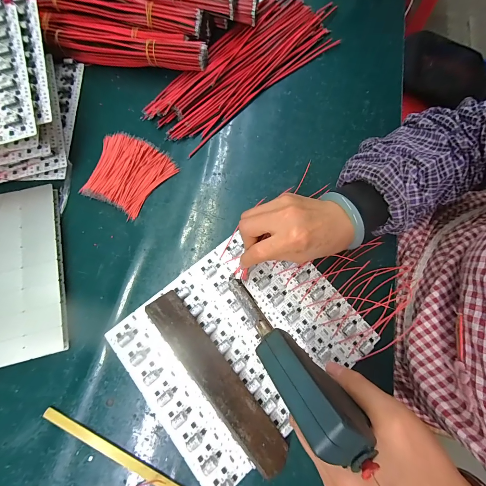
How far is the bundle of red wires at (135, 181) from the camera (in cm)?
34.1
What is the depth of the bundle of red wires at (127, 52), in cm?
37.5
